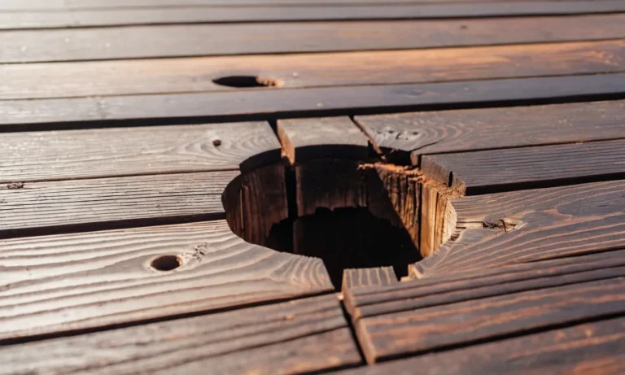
- real distance the large hole in deck @ (329, 213) to the wooden plank @ (322, 139) (mm): 125
